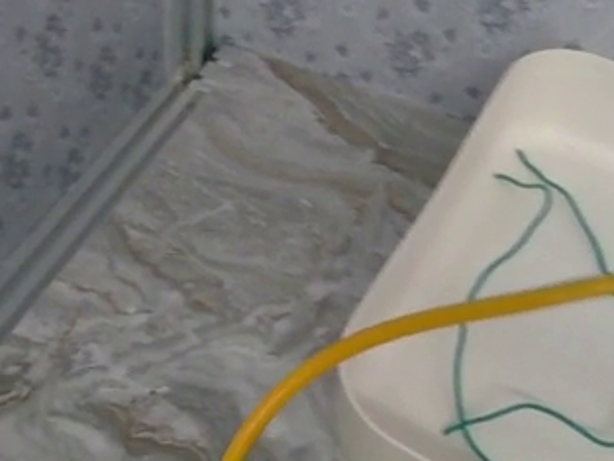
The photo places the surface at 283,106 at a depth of 64.9 centimetres.
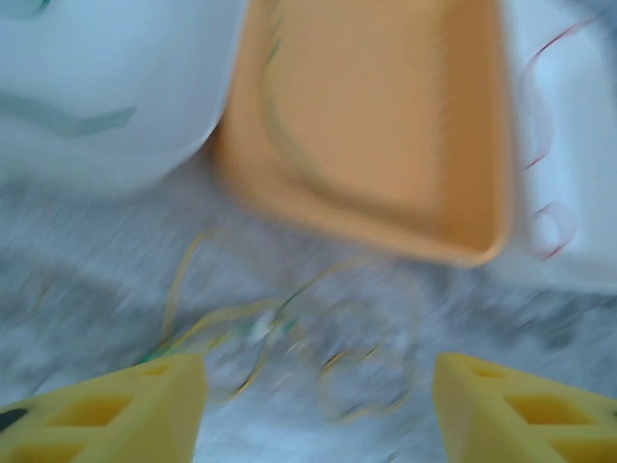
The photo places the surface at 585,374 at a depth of 47.7 centimetres.
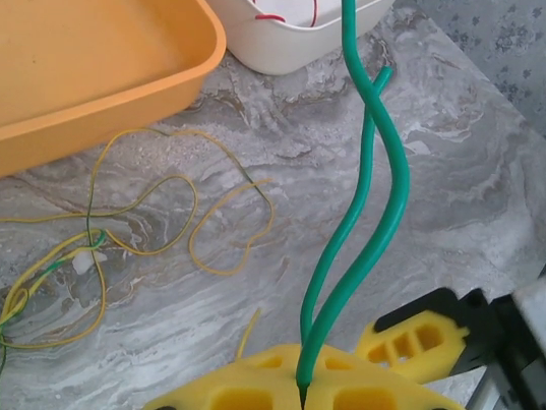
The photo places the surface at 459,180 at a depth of 45.8 centimetres.
